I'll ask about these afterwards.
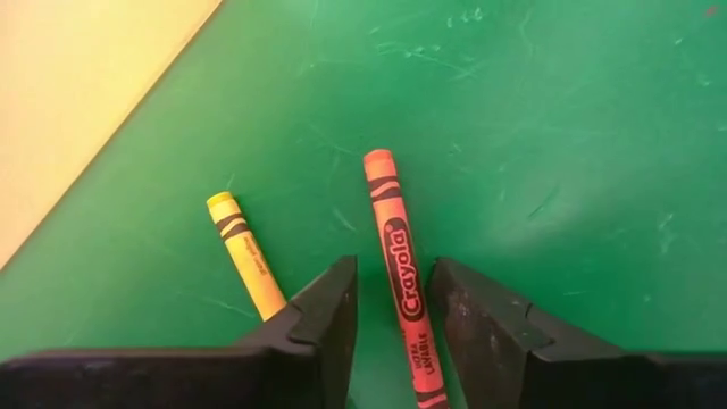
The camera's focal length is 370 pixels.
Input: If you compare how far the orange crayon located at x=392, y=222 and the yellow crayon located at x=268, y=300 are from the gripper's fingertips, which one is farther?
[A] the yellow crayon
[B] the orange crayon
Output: A
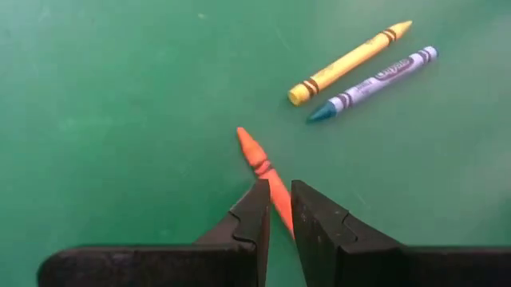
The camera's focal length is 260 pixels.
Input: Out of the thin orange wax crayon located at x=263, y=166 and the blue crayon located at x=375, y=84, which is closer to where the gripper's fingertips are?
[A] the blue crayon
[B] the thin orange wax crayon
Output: B
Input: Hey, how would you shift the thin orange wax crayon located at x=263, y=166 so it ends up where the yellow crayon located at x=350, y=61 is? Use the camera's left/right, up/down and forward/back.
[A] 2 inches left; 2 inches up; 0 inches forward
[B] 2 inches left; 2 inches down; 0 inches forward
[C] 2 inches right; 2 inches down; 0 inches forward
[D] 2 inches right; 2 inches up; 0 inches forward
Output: D
